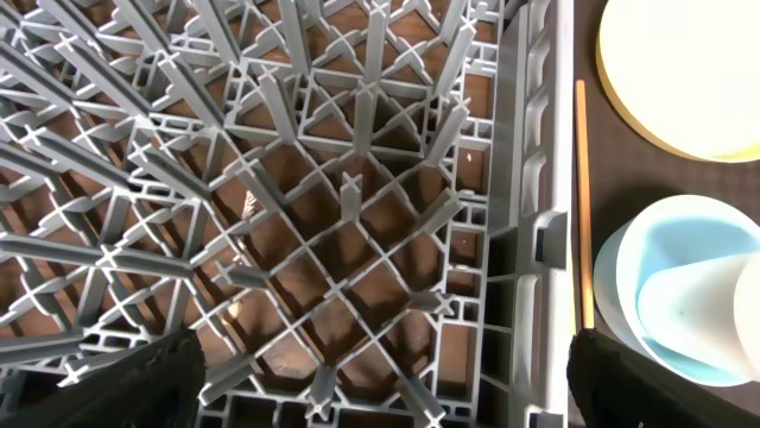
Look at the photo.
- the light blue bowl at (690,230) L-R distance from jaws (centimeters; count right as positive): +22
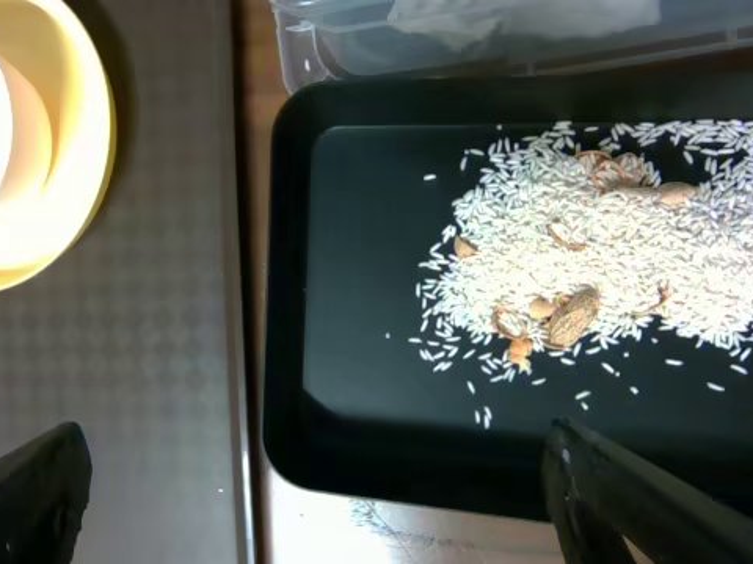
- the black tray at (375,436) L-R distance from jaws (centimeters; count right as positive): +4
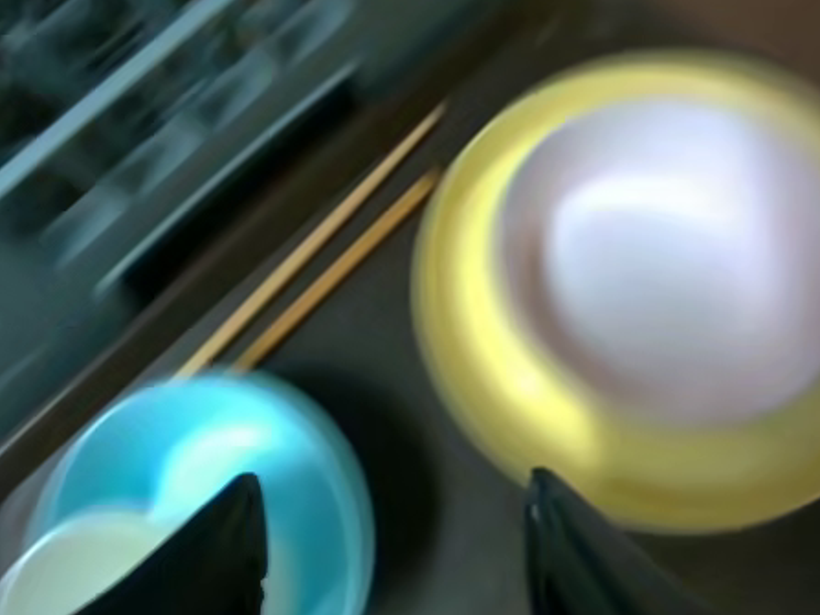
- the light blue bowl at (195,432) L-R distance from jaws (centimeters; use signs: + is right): -8
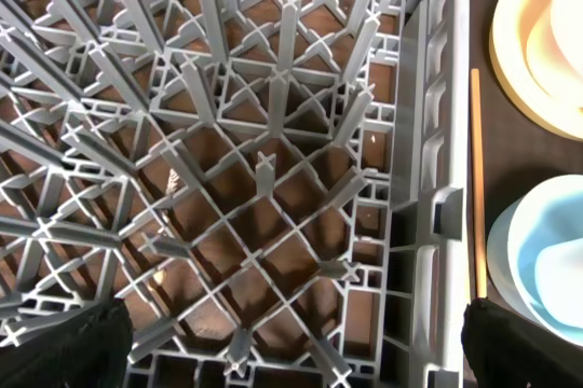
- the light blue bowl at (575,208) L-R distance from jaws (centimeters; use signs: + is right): +22
